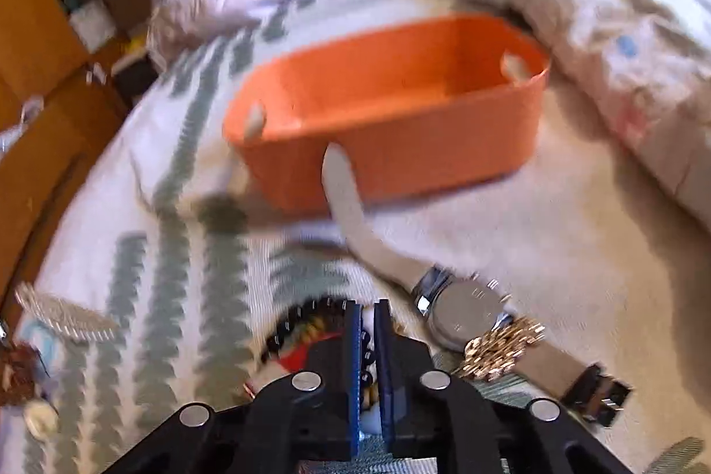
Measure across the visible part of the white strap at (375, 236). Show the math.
Real size ~ 7.6 cm
Edge pixels: (322, 168), (415, 288)
Size in pixels = sqrt((415 - 322)**2 + (288 - 168)**2) = 152 px
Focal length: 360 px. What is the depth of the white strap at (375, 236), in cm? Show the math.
Distance from the camera = focal length * real size / size in pixels = 360 * 7.6 / 152 = 18.0 cm
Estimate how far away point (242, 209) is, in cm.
25.5
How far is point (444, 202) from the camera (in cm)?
21.4
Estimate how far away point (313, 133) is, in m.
0.172
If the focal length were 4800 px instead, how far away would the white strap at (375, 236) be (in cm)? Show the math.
Distance from the camera = focal length * real size / size in pixels = 4800 * 7.6 / 152 = 240.0 cm
